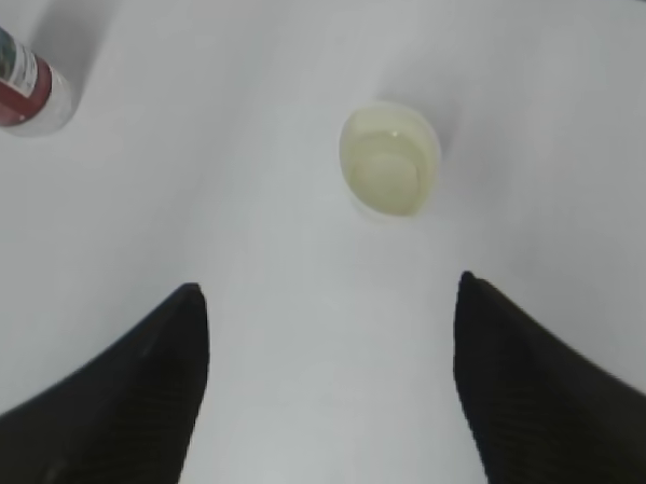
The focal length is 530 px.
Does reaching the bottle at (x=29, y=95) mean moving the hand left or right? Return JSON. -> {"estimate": "left"}
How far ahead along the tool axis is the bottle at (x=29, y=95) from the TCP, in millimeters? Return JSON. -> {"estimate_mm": 303}
